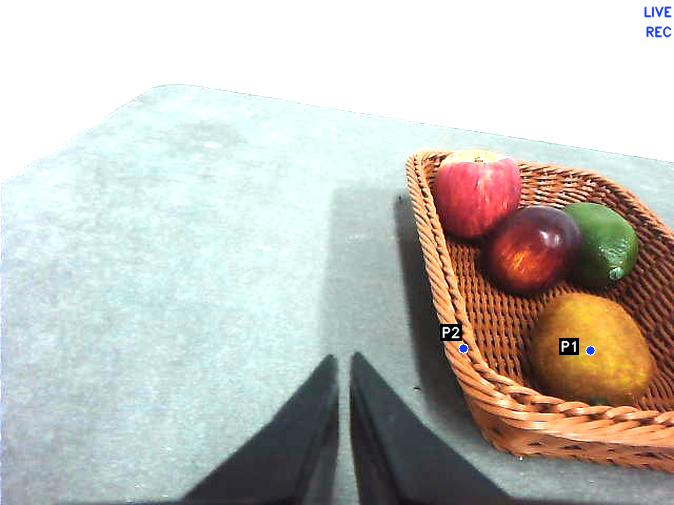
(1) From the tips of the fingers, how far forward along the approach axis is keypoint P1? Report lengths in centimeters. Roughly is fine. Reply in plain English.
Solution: Looks like 12 centimeters.
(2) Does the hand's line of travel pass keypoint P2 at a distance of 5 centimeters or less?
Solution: No
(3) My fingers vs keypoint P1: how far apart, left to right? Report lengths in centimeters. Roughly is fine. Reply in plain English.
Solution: About 13 centimeters to the right.
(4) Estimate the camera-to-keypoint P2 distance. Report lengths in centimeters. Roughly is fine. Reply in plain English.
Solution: That's 22 centimeters.
